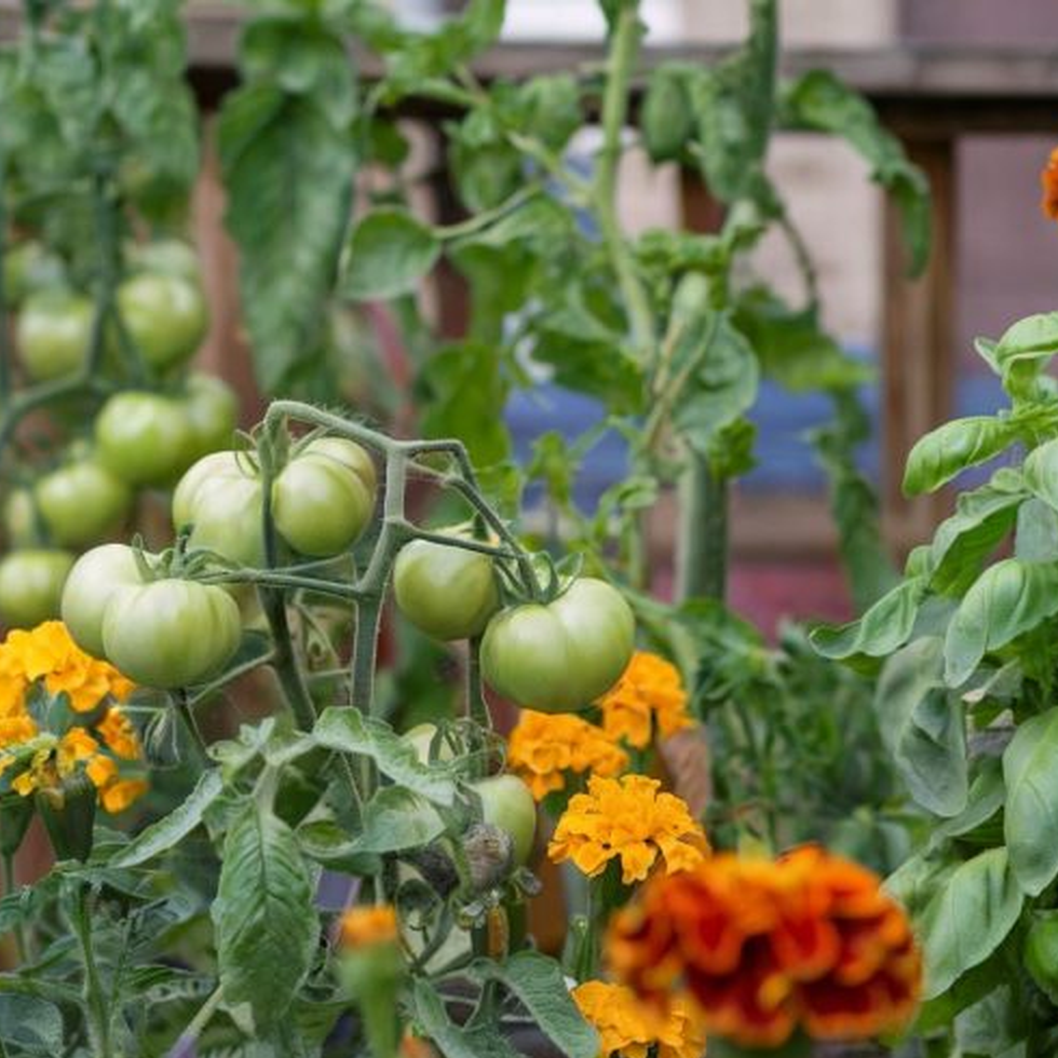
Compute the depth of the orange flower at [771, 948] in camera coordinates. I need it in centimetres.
Roughly 77.9 centimetres.

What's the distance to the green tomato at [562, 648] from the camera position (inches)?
Roughly 41.7 inches from the viewpoint.

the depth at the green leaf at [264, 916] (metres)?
It's roughly 1.009 metres from the lens.

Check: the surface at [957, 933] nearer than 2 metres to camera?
yes

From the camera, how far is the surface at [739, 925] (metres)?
Looks like 0.774 metres.

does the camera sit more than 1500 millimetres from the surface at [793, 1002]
no

